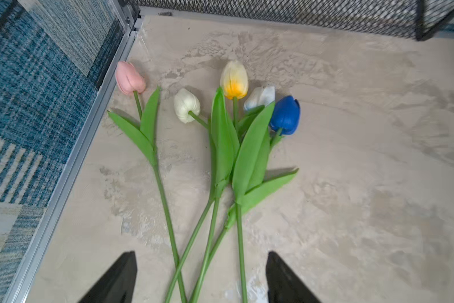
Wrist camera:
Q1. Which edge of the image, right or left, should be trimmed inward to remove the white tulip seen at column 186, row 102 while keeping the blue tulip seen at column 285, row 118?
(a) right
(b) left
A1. (b)

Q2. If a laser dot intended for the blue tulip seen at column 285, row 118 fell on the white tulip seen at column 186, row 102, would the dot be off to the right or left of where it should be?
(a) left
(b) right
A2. (a)

